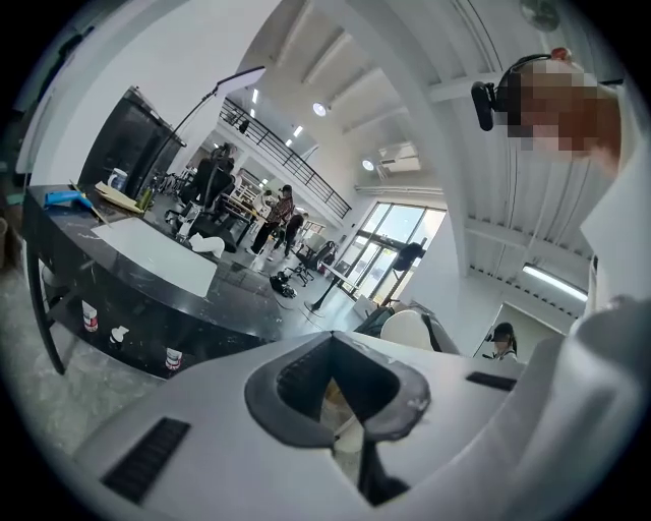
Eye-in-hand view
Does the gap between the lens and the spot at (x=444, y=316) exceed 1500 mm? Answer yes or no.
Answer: yes
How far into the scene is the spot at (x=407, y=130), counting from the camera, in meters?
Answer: 3.570 m
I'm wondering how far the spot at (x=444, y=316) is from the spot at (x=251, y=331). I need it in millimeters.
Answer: 4220 mm
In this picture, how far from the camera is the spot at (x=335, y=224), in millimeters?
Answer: 7184 mm
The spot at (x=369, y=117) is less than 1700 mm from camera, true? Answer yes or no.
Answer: no
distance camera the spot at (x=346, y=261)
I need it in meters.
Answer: 6.497 m
